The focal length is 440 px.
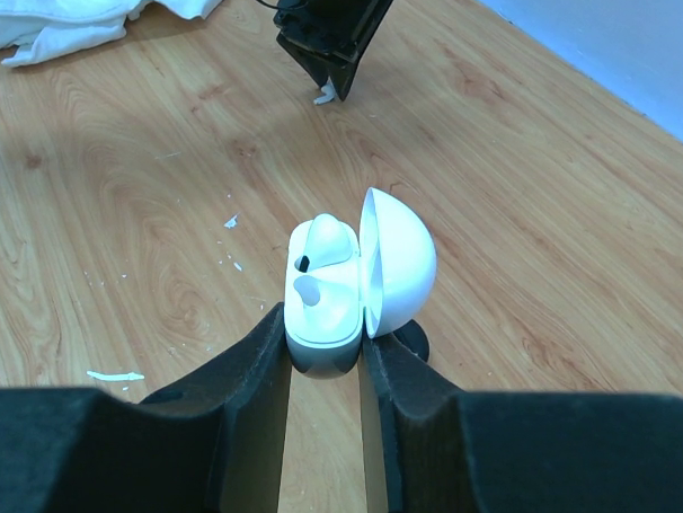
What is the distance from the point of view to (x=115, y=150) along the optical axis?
1.232ft

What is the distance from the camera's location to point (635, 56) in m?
0.516

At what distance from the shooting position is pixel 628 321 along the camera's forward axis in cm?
33.6

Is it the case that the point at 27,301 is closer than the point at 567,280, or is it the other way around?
the point at 27,301

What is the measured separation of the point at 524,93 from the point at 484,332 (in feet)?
1.061

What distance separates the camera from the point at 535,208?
395mm

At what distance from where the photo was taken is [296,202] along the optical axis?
365 mm

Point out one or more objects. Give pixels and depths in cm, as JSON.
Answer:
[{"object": "white charging case", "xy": [326, 294], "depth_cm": 11.7}, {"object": "black disc", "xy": [422, 342], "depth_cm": 28.5}]

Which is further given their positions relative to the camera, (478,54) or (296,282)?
(478,54)

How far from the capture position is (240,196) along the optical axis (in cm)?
36.2

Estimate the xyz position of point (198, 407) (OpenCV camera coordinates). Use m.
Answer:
(-0.022, 0.023, 0.066)

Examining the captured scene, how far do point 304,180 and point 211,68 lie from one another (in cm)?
18.5

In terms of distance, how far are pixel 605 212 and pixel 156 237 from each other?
15.48 inches

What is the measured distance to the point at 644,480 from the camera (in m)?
0.030

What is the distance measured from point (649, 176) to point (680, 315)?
0.166 m

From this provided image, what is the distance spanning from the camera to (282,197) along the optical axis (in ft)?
1.203

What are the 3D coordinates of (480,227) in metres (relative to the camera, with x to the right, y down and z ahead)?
(0.119, -0.025, 0.374)

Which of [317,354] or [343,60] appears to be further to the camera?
[343,60]
